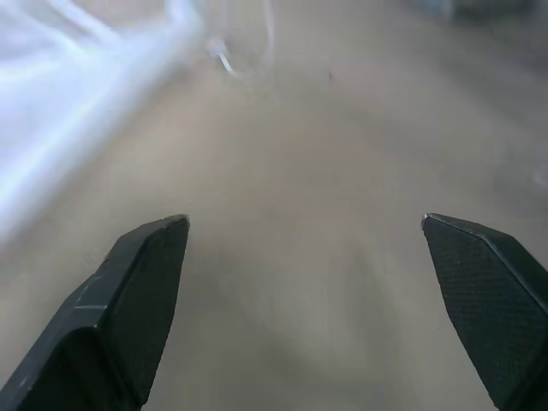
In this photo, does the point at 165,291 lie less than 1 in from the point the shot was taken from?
Nope.

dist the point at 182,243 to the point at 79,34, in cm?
~16.0 cm.

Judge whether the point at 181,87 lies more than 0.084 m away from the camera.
Yep.

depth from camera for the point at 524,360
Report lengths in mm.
~60 mm.

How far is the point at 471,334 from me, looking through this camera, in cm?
~7.7 cm.

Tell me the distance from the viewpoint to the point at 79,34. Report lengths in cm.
~18.5 cm.

